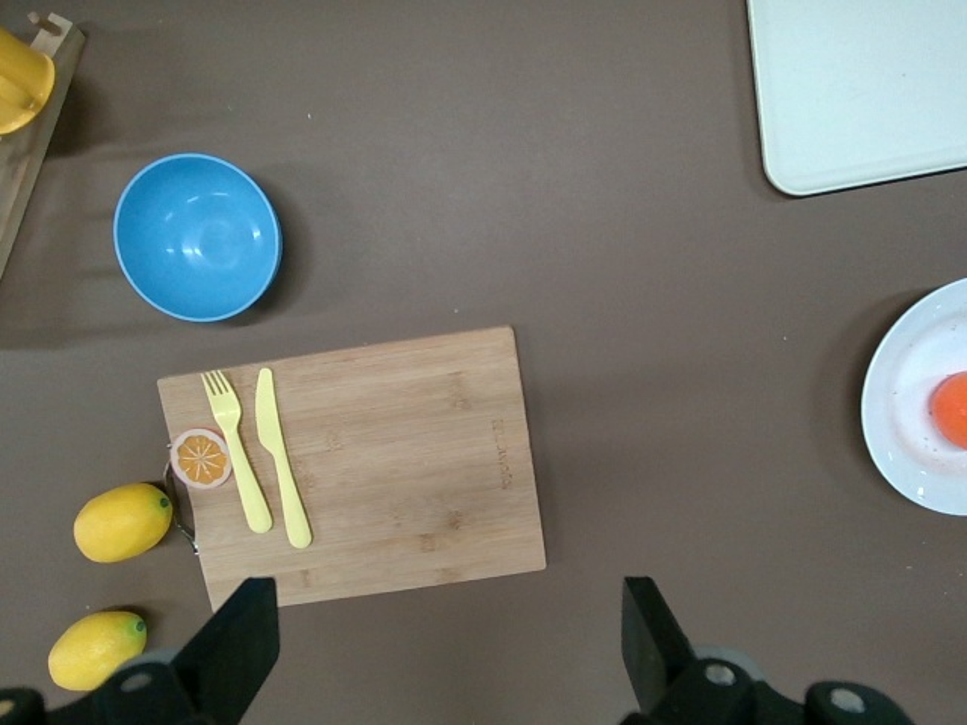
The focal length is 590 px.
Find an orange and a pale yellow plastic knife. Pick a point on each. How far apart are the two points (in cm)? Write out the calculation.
Orange: pixel (200, 452), depth ~ 53.8 cm
Pale yellow plastic knife: pixel (266, 408), depth ~ 53.4 cm
Offset in the image plane ~ 7.6 cm
Depth offset = 53.8 - 53.4 = 0.4 cm
Straight-line distance = sqrt(offset in the image plane**2 + depth offset**2) = sqrt(7.6**2 + 0.4**2) = 7.6 cm
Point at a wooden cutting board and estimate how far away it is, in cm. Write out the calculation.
Position in the image: (408, 441)
Edge pixels: (189, 496), (528, 447)
Apparent size = sqrt((528 - 189)**2 + (496 - 447)**2) = 343 px
Actual size ~ 32.3 cm
Depth = focal length * actual size / apparent size = 590 * 32.3 / 343 = 55.6 cm
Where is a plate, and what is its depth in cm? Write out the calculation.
Position in the image: (922, 351)
Edge pixels: (914, 305), (914, 500)
Apparent size = 500 - 305 = 195 px
Actual size ~ 18.2 cm
Depth = focal length * actual size / apparent size = 590 * 18.2 / 195 = 55.1 cm
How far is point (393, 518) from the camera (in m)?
0.554
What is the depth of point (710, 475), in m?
0.564
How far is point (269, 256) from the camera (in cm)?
50.7
